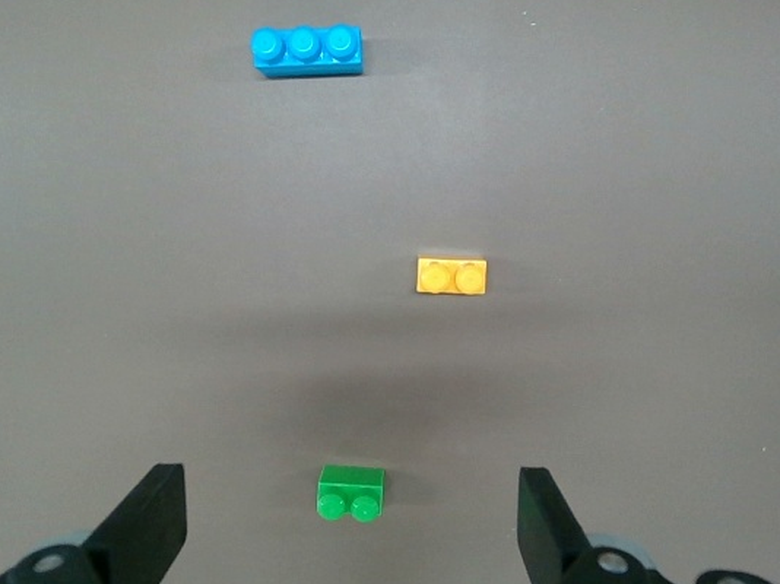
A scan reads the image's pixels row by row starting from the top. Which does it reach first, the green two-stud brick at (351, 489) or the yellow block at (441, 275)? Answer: the yellow block
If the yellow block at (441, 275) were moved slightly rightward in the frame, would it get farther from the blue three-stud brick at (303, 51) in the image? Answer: yes
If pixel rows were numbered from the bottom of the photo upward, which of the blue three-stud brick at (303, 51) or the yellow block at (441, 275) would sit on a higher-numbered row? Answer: the blue three-stud brick
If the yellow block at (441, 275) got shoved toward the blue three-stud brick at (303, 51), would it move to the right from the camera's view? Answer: no
